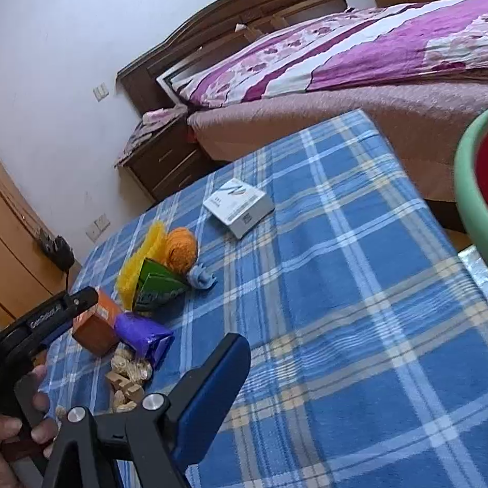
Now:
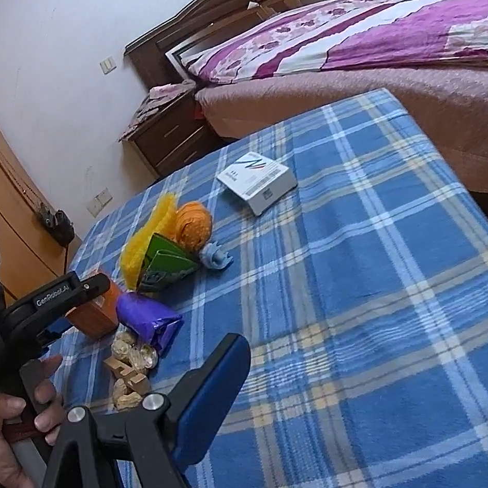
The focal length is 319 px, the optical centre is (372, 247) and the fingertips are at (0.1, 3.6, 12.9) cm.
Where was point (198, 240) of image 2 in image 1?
[185, 264]
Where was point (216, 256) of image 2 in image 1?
[201, 277]
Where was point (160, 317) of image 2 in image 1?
[154, 333]
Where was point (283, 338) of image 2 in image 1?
[258, 348]
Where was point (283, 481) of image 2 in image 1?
[257, 474]
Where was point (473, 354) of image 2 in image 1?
[423, 358]
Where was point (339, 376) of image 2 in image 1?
[304, 380]
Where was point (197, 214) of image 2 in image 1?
[184, 239]
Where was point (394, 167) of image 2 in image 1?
[361, 188]
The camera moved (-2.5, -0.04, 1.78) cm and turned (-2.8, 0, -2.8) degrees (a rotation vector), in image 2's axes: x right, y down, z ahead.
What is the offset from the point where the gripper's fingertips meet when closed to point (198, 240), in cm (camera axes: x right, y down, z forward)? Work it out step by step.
Same point in image 1: (185, 264)
Lens distortion: too large to triangulate
Depth by eye ~ 22.1 cm
Right of the camera ~ -13.5 cm
Down from the camera ~ -0.5 cm
From the fingertips = (right, down, depth) - fingertips = (-13.5, -0.5, 22.1) - (0.1, 3.6, 12.9) = (-13.6, -4.1, 9.2) cm
Between the fingers? no
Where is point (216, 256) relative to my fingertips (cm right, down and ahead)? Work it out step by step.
Same point in image 1: (201, 277)
Lens distortion: too large to triangulate
Depth by eye ~ 22.7 cm
Right of the camera ~ -12.2 cm
Down from the camera ~ 0.7 cm
From the fingertips = (right, down, depth) - fingertips = (-12.2, 0.7, 22.7) - (0.1, 3.6, 12.9) = (-12.3, -2.9, 9.8) cm
Between the fingers? no
